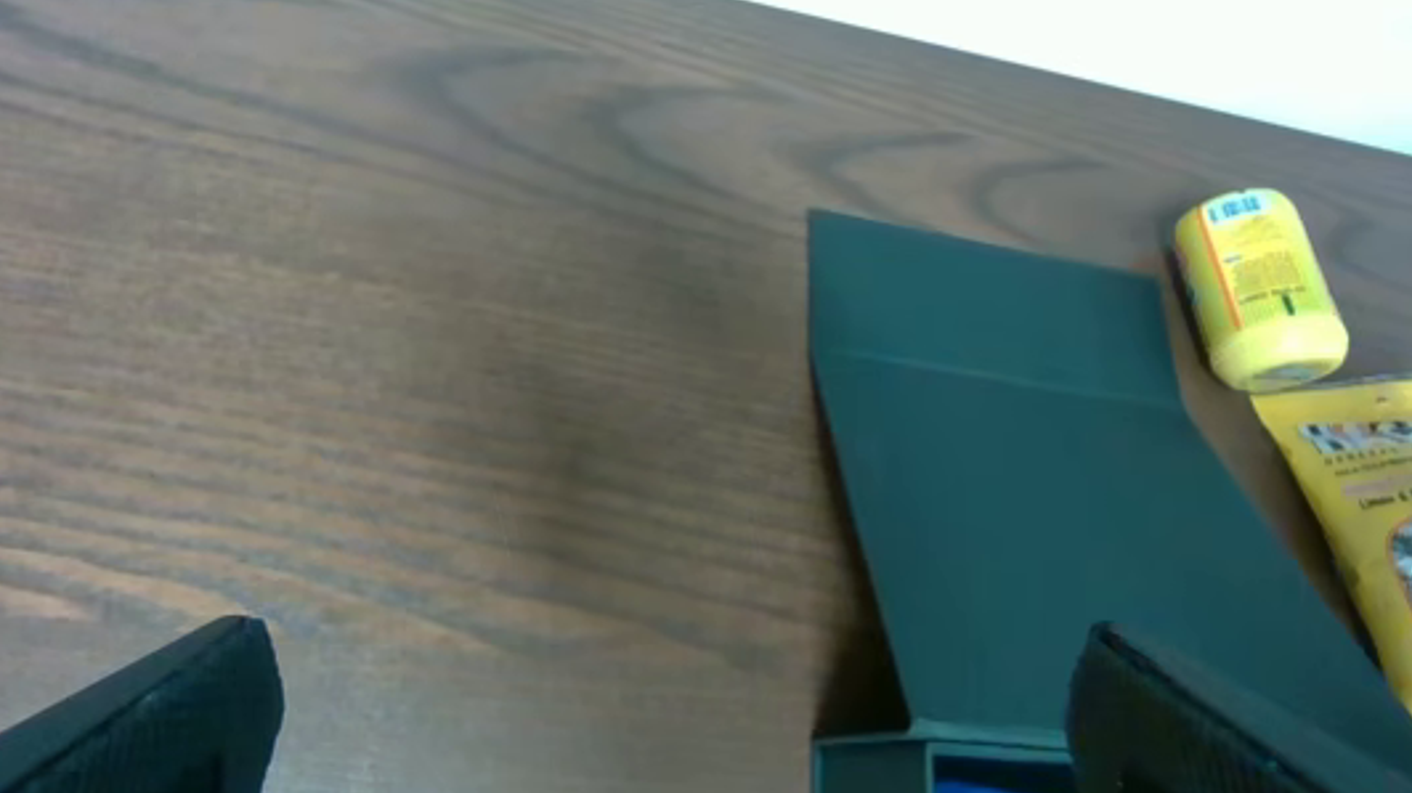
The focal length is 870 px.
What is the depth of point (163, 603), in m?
0.293
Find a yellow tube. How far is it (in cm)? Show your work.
Location: (1262, 287)
Opposite edges: (1220, 194), (1292, 385)
Size in the image = √((1292 − 1220)² + (385 − 194)²) = 204 px
Physical size ≈ 10.3 cm
Depth = focal length × physical size ÷ size in the image = 870 × 10.3 ÷ 204 = 43.9 cm
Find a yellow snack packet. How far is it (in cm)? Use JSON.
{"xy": [1405, 542], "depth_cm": 39.3}
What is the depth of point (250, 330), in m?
0.338
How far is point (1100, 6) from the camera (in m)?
0.493
